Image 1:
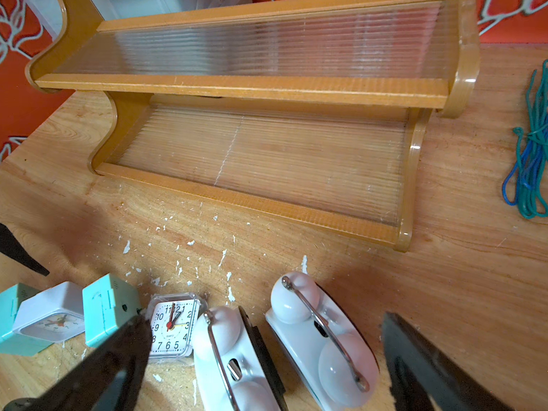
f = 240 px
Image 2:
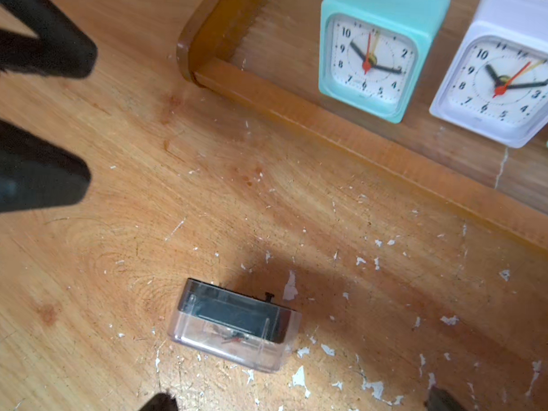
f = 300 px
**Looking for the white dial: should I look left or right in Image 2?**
right

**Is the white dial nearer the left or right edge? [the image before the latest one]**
left

